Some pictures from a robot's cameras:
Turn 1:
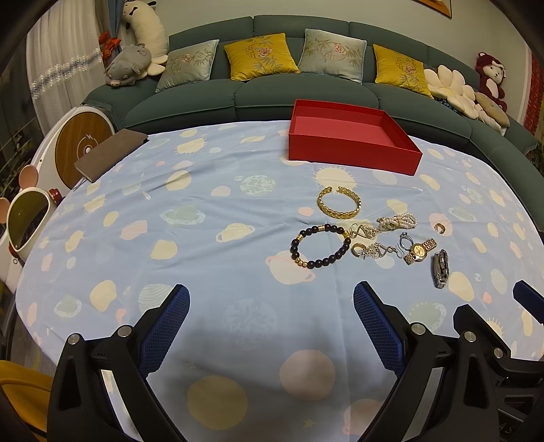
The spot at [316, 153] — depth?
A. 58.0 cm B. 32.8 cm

B. 32.8 cm

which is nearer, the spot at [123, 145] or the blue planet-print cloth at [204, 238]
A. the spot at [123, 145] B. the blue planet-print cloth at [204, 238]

B. the blue planet-print cloth at [204, 238]

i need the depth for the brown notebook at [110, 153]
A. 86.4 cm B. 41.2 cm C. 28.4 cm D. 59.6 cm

B. 41.2 cm

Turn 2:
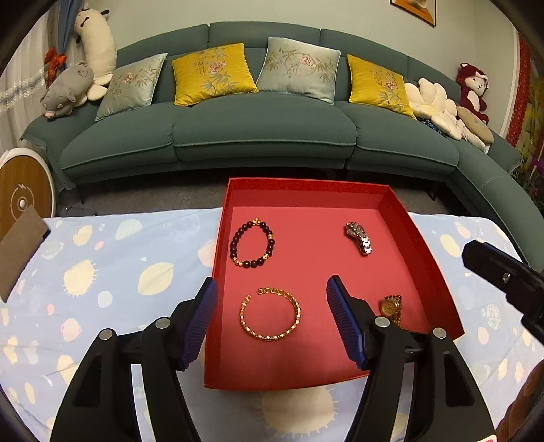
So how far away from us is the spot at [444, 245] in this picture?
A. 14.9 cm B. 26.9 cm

B. 26.9 cm

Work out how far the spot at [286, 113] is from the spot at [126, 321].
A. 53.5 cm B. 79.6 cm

B. 79.6 cm

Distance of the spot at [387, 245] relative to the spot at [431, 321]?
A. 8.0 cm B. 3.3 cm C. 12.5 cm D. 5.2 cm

C. 12.5 cm

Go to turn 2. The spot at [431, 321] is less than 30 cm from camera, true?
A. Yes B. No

A. Yes

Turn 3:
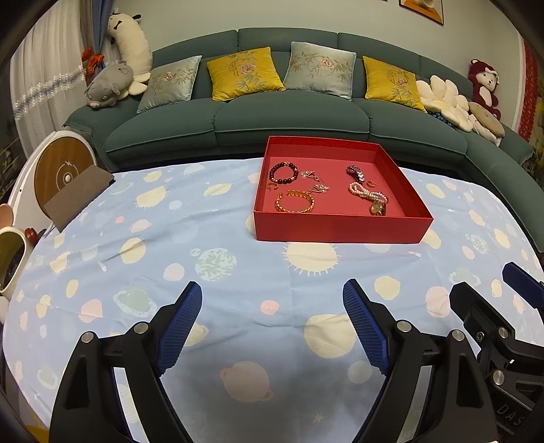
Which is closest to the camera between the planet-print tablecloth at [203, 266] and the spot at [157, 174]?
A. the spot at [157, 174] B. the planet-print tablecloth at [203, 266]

B. the planet-print tablecloth at [203, 266]

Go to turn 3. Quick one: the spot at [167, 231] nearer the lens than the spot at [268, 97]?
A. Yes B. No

A. Yes

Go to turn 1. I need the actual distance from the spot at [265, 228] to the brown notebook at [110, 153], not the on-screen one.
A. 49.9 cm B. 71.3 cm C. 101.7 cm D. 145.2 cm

A. 49.9 cm

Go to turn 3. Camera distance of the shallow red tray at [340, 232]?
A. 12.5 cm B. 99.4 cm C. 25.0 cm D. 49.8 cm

C. 25.0 cm

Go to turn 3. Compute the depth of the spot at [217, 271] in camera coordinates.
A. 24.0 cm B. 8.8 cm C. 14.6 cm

A. 24.0 cm

